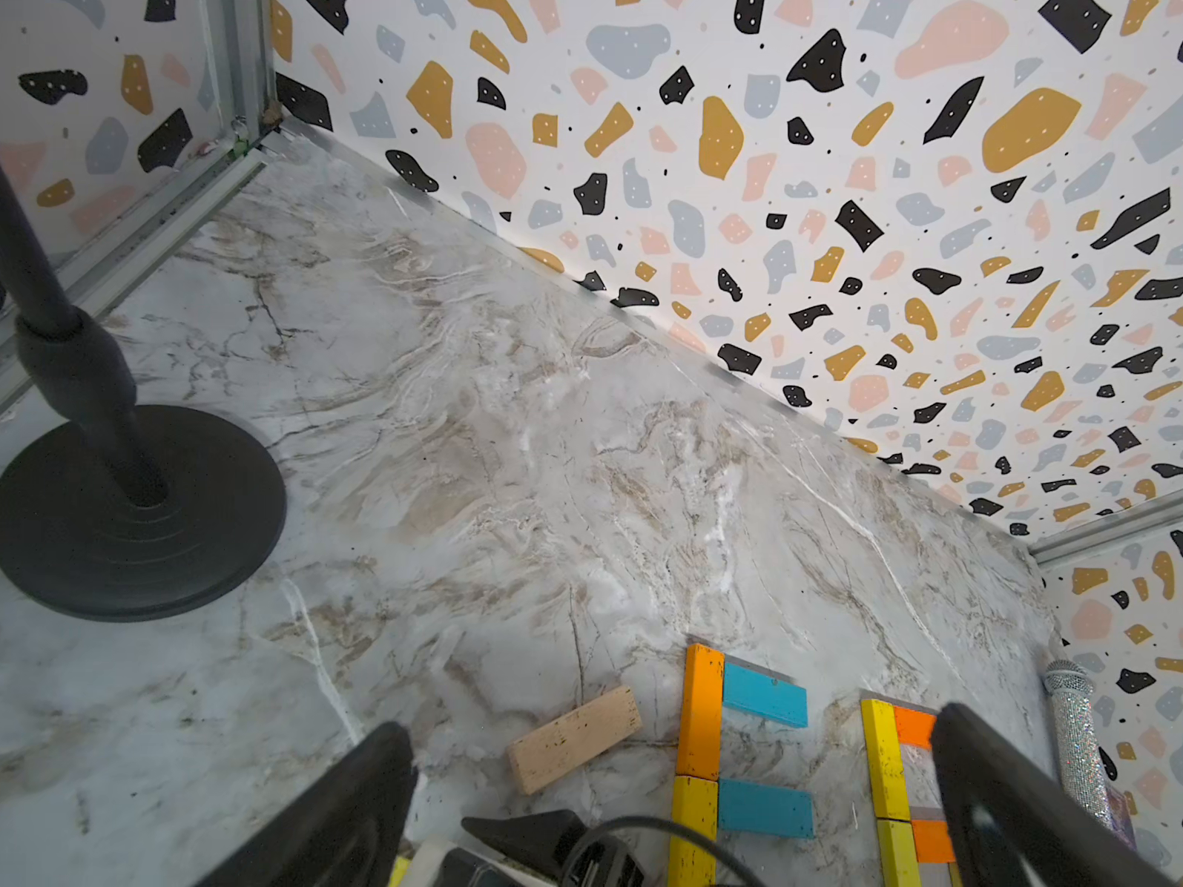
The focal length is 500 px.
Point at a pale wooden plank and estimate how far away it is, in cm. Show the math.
Pixel: (574, 736)
Edges: (511, 774), (637, 705)
Size in the image = √((637 - 511)² + (774 - 705)²) = 144 px
Real size ≈ 9.1 cm
Depth = focal length · real size / size in the image = 500 · 9.1 / 144 = 31.6 cm
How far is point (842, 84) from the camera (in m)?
0.40
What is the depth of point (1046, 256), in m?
0.49
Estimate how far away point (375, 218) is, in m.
0.44
